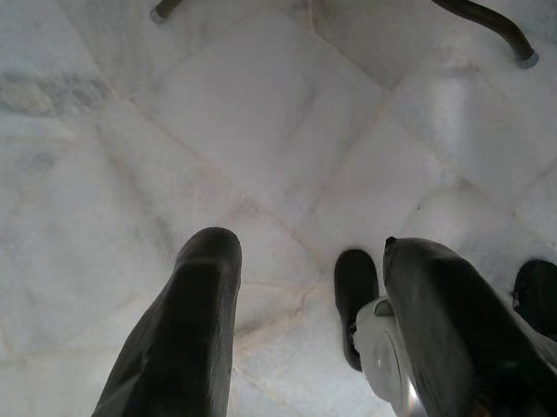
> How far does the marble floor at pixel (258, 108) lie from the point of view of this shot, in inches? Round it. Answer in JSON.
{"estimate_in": 27}
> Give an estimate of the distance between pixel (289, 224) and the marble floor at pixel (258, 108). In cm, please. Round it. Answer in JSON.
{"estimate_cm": 21}
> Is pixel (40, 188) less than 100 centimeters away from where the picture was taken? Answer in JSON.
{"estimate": true}
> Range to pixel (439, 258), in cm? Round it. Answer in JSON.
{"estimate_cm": 8}
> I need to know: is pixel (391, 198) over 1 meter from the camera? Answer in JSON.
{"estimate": false}
